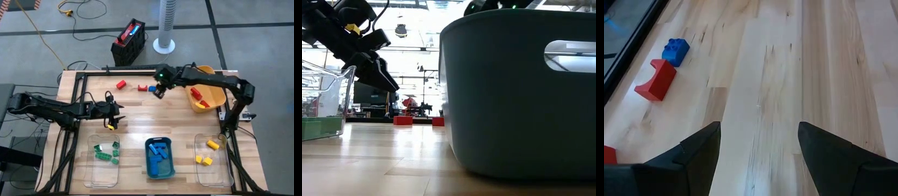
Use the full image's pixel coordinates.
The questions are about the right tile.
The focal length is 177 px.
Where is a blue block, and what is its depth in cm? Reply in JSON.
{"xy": [675, 50], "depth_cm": 29.8}
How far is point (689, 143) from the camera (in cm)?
7.4
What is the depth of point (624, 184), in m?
0.04
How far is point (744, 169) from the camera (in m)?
0.19
